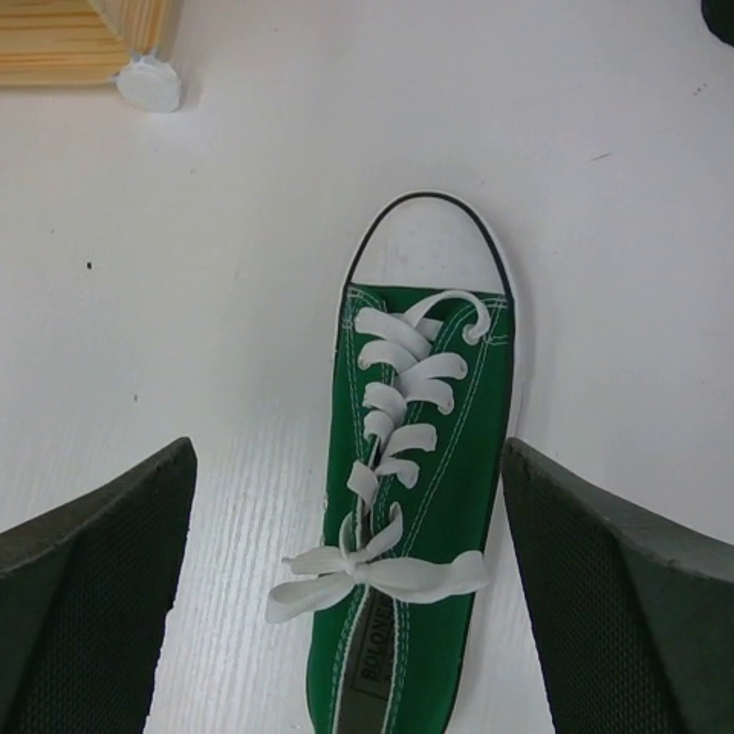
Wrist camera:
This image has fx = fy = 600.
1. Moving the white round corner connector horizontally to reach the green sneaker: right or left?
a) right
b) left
a
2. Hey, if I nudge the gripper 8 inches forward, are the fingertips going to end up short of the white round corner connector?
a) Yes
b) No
a
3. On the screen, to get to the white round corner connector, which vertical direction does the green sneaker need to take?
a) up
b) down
a
